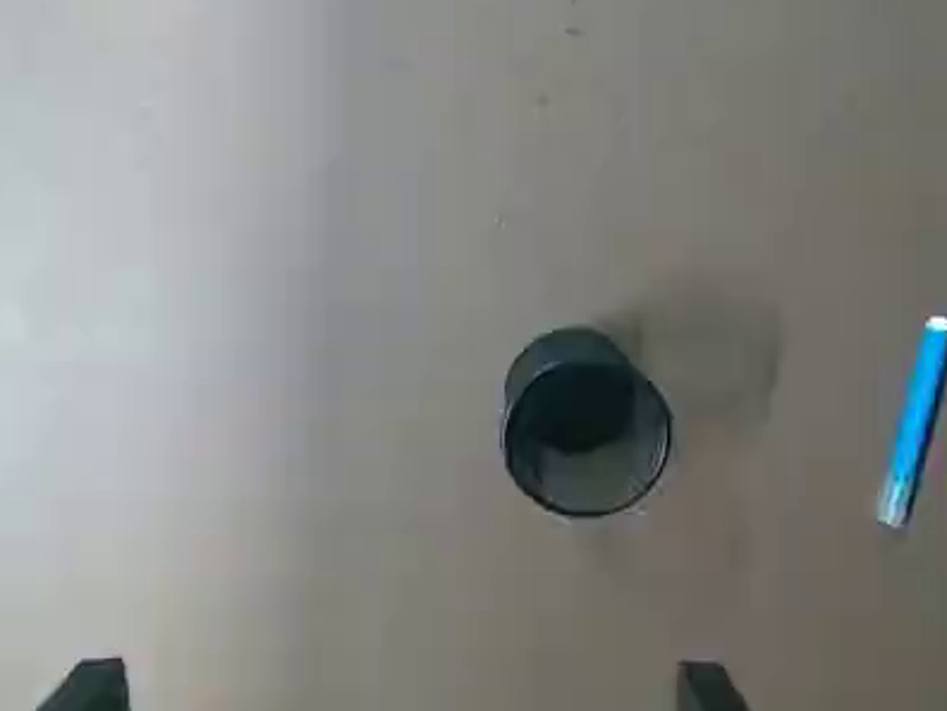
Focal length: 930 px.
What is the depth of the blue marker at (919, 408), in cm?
59.7
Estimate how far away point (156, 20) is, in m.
0.554
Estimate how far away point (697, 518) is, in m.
0.602
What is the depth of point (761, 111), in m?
0.550
